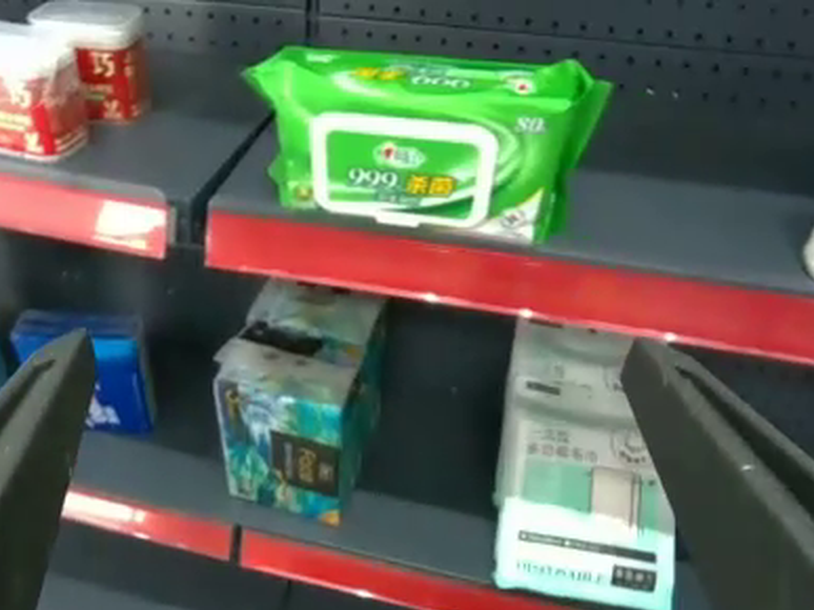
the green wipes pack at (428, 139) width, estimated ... 10.6 centimeters
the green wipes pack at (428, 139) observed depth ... 41.7 centimeters
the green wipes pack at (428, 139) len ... 18.7 centimeters
